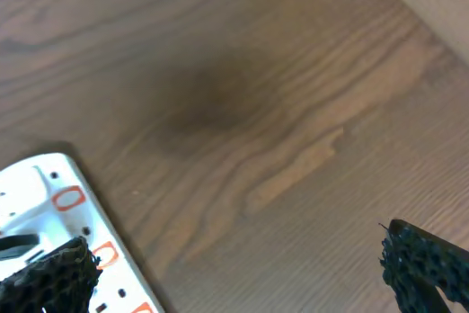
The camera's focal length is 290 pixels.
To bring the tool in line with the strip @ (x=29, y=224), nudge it left.
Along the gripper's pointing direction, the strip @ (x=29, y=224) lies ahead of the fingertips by 10.3 cm.
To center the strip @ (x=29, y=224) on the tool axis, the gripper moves 15.1 cm left and 7.1 cm down.
